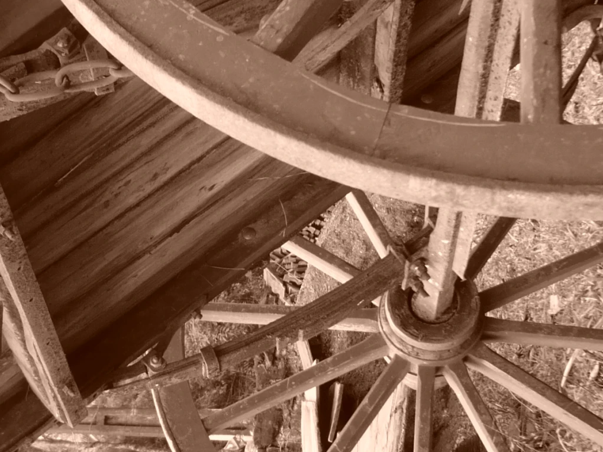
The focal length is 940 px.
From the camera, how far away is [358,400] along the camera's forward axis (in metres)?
5.81

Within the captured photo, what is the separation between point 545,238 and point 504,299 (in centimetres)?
203

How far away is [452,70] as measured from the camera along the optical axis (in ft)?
11.3

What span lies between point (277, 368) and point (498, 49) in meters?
6.26

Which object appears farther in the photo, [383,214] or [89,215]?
[383,214]

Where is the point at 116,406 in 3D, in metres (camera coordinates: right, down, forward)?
(-1.68, 1.65, 8.47)

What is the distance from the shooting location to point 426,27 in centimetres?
313

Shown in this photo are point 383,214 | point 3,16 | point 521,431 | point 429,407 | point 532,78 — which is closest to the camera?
point 532,78

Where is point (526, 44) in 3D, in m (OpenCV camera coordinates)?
(0.34, -0.27, 1.49)

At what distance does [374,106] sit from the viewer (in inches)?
52.3

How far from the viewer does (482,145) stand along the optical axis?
131 cm

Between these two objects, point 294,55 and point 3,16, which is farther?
point 3,16

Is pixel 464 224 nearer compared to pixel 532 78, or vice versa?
pixel 532 78

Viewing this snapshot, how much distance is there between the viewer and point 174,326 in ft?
10.1

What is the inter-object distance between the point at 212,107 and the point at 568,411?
2.40 meters

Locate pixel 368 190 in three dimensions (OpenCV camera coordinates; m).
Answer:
(0.09, -0.05, 1.34)

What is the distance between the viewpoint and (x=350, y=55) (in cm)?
289

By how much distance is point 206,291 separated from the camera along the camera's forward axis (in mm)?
3076

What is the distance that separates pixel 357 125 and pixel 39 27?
46.5 inches

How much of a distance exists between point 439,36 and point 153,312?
1315 millimetres

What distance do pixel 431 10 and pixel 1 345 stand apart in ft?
5.55

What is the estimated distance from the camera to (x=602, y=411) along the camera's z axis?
396cm

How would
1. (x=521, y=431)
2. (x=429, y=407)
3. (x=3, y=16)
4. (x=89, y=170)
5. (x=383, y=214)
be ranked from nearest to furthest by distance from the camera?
(x=3, y=16) < (x=89, y=170) < (x=429, y=407) < (x=521, y=431) < (x=383, y=214)
